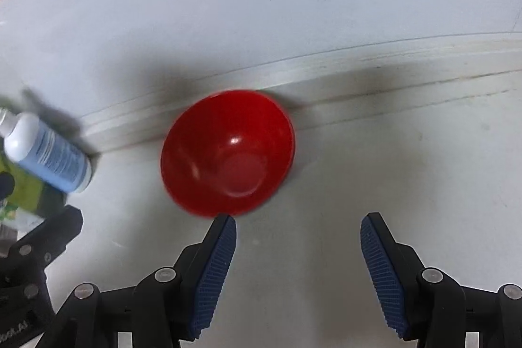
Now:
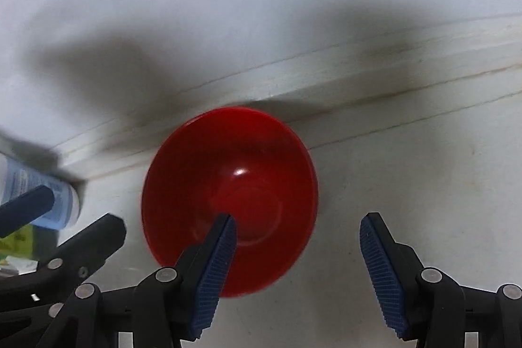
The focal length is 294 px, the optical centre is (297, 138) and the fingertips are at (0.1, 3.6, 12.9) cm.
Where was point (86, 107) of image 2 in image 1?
[115, 86]
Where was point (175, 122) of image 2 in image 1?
[188, 102]
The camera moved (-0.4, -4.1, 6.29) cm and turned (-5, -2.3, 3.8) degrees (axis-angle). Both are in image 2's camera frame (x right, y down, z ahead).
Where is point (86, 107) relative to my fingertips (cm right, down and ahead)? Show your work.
In image 1: (115, 86)
Lens distortion: too large to triangulate
Estimated depth: about 19.8 cm
Right of the camera: about -17.7 cm
Down from the camera: about -2.7 cm
Offset = (right, down, depth) - fingertips = (-17.7, -2.7, 19.8) - (0.1, 3.6, 12.9) = (-17.8, -6.3, 6.9) cm
Would the fingertips close on that exact spot? no
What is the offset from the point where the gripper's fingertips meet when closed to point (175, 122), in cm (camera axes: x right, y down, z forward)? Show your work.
In image 1: (188, 102)
Lens distortion: small
Corrected for the turn = (188, 102) rotated by (5, 2.3, -3.8) degrees = (197, 83)
Disparity in y = 83 - 122 = -39 px
Pixels from centre = 83 - 138 = -55 px
Depth = (focal length * move down - pixels from centre * move ahead) / disparity = (294 * (-4.1) - (-55) * 6.29) / (-39) = (-1205.4 - (-345.95)) / (-39) = -859.45 / (-39) = 22.0 cm
Right of the camera: about -9.8 cm
Down from the camera: about -1.3 cm
Offset = (right, down, depth) - fingertips = (-9.8, -1.3, 22.0) - (0.1, 3.6, 12.9) = (-9.9, -4.9, 9.1) cm
Would the fingertips close on that exact spot? no
